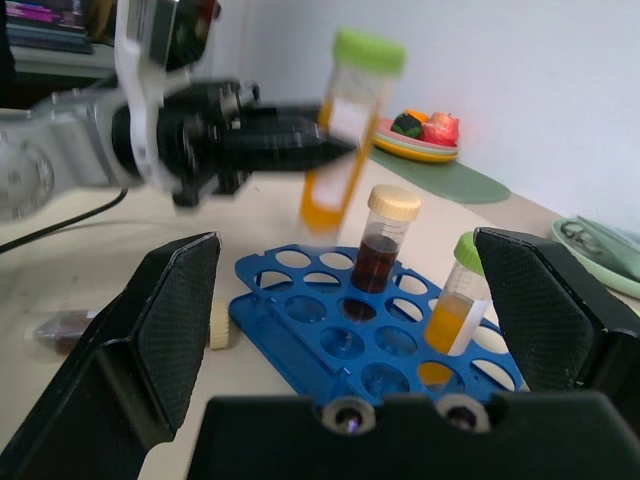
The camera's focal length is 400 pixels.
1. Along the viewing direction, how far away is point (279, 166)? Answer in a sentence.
Point (279, 166) is at a depth of 0.206 meters.
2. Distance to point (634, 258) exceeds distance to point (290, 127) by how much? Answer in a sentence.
The range offset of point (634, 258) beyond point (290, 127) is 0.261 meters.
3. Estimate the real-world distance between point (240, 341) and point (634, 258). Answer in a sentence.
In the real scene, point (240, 341) and point (634, 258) are separated by 0.470 meters, point to point.
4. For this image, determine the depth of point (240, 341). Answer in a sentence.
In camera coordinates, point (240, 341) has a depth of 0.276 meters.
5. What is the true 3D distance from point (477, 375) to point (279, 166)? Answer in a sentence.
Going straight from point (477, 375) to point (279, 166) covers 0.180 meters.
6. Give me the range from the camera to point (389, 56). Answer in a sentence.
Point (389, 56) has a depth from the camera of 0.186 meters.
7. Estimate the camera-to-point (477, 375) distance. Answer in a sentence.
Point (477, 375) is at a depth of 0.249 meters.
